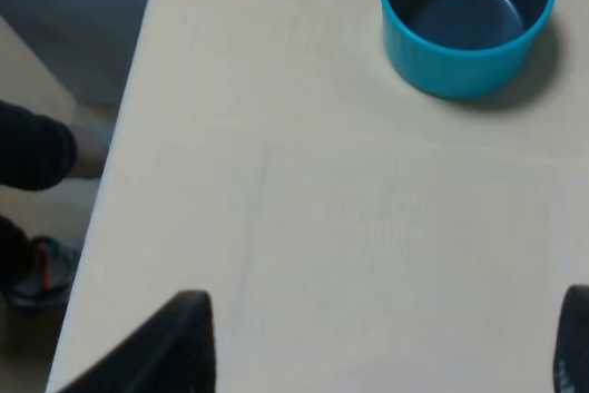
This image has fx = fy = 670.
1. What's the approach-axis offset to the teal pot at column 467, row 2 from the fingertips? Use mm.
394
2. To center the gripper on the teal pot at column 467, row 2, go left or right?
right
